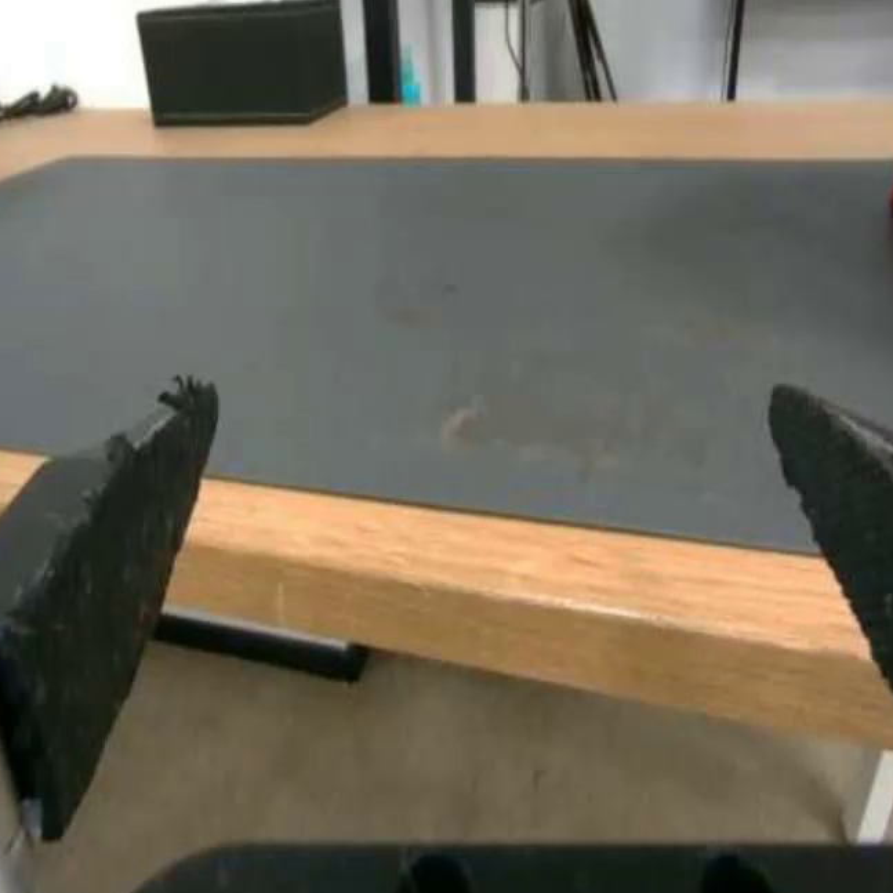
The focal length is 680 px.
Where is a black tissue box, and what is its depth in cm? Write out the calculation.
Pixel: (256, 62)
Edges: (146, 71), (343, 58)
Size in the image = sqrt((343 - 146)^2 + (71 - 58)^2) = 197 px
Physical size ≈ 22.2 cm
Distance from the camera = focal length * physical size / size in the image = 680 * 22.2 / 197 = 76.6 cm
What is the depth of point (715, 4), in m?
2.699
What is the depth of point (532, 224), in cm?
45.6
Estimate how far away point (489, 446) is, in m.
0.269
